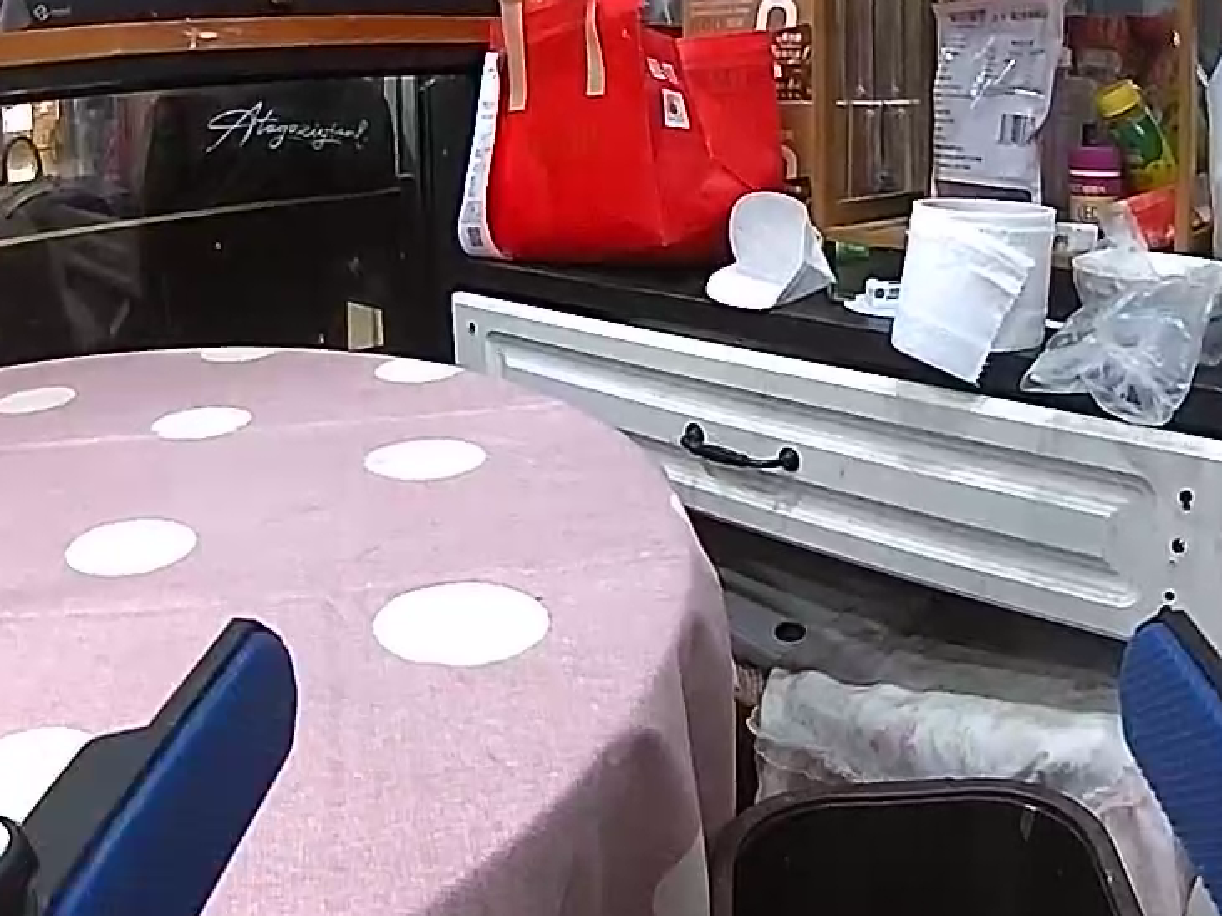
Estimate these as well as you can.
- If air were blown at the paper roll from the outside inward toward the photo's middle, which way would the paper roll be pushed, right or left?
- left
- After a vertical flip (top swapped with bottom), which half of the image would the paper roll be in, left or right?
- right
